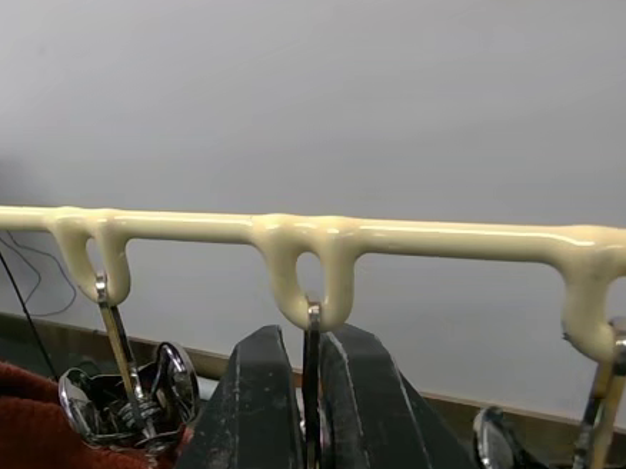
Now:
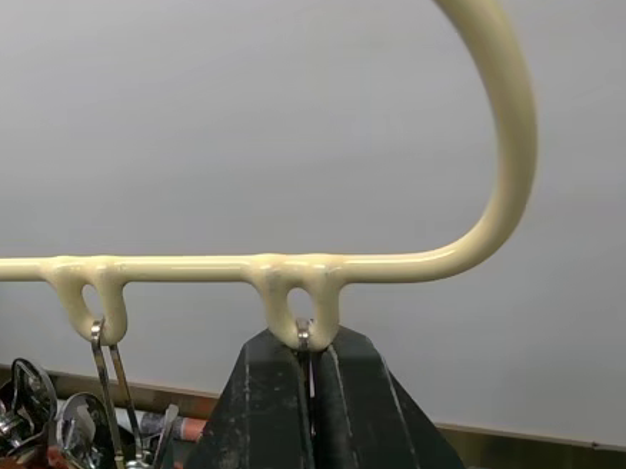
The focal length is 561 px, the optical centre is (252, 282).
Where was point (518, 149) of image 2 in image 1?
moved
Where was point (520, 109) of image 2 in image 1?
moved
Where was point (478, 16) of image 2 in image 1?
moved
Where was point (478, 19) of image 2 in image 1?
moved
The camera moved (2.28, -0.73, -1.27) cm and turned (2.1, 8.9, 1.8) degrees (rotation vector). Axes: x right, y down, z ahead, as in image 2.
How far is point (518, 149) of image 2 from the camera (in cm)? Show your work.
Match in image 1: it moved, so can't triangulate
Depth by eye ≈ 6.9 cm
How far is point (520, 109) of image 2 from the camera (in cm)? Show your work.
Match in image 1: it moved, so can't triangulate
Depth by eye ≈ 6.7 cm
